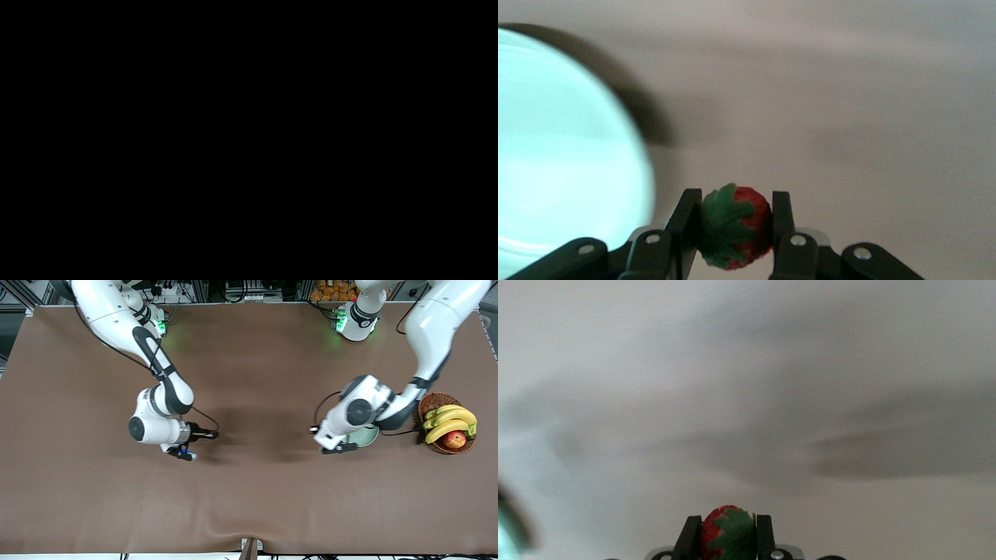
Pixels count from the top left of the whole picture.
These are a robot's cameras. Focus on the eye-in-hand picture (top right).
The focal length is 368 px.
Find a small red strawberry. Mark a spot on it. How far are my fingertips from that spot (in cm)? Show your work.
Where the fingertips would meet: pixel (735, 224), depth ≈ 16.4 cm
Small red strawberry: pixel (735, 227), depth ≈ 13.7 cm
Forward = object depth - fingertip depth = 13.7 - 16.4 = -2.7 cm
Right of the fingertips ≈ 0.2 cm
Down from the fingertips ≈ -1.0 cm
Straight-line distance = sqrt(forward^2 + right^2 + down^2) = sqrt((-2.7)^2 + 0.2^2 + (-1.0)^2) = 2.9 cm
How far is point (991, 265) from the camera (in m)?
0.28
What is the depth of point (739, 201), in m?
0.14
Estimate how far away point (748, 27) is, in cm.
23.0
